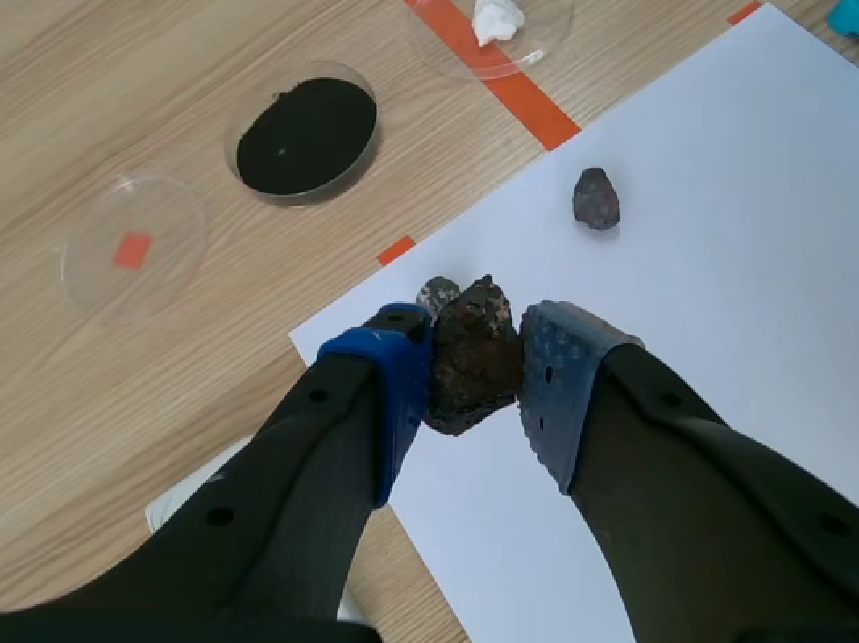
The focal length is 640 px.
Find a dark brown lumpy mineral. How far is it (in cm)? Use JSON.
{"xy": [476, 345], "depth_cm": 13.3}
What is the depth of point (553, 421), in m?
0.13
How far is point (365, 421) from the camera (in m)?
0.11
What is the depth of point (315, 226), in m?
0.33
